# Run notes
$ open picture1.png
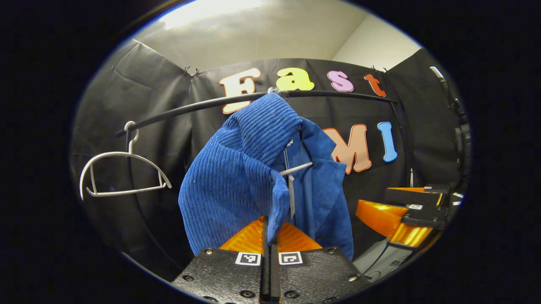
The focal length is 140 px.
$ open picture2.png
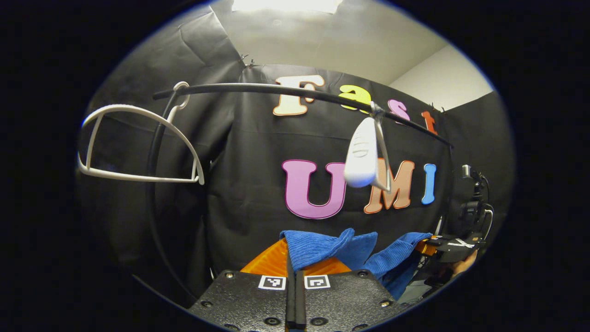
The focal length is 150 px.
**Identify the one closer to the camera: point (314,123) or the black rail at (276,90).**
The black rail at (276,90).

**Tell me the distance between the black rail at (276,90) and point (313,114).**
49.1 centimetres.

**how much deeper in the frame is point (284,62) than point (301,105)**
76.0 centimetres.

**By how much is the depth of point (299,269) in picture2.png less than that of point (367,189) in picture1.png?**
48.9 centimetres.

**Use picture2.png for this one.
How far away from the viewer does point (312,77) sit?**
69.6 centimetres.

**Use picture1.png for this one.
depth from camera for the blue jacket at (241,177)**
12.1 centimetres.

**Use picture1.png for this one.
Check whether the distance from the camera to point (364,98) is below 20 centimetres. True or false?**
False.

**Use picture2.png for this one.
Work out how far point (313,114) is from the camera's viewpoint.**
64.8 centimetres.

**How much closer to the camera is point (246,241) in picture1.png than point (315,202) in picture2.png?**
51.0 centimetres.

